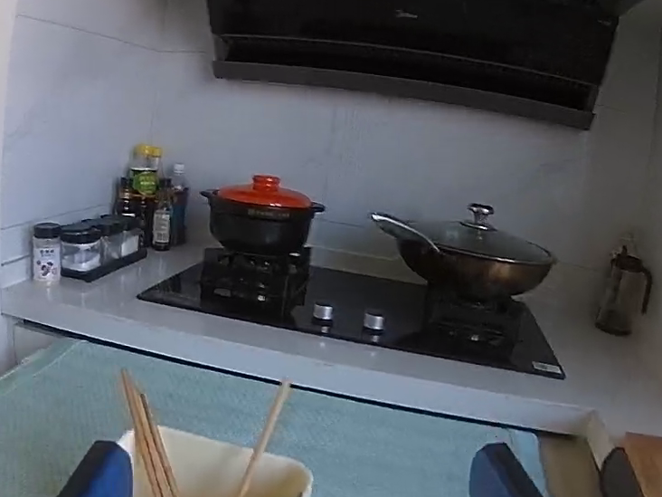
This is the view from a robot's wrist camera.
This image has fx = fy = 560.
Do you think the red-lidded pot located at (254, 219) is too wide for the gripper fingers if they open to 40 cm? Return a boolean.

false

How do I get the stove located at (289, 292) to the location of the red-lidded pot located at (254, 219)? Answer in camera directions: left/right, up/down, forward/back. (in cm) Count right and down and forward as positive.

[-6.5, -13.6, -4.4]

